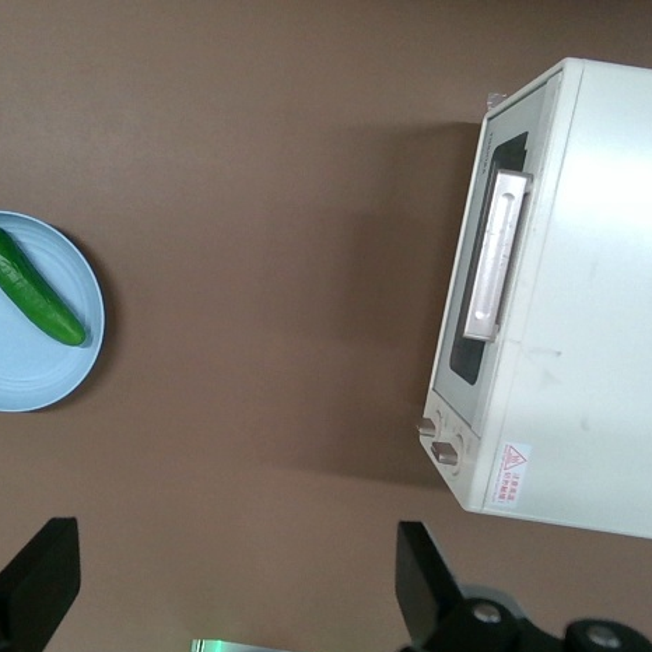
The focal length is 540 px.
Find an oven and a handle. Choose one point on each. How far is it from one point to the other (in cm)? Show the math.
Oven: pixel (626, 294), depth ≈ 40.8 cm
Handle: pixel (495, 256), depth ≈ 42.1 cm
Gap across the image ≈ 10.0 cm
Depth gap = 42.1 - 40.8 = 1.3 cm
Total distance = √(gap across the image² + depth gap²) = √(10.0² + 1.3²) = 10.1 cm
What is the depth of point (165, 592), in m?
0.680
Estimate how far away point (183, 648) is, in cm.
69.3
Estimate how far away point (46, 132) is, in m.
0.589
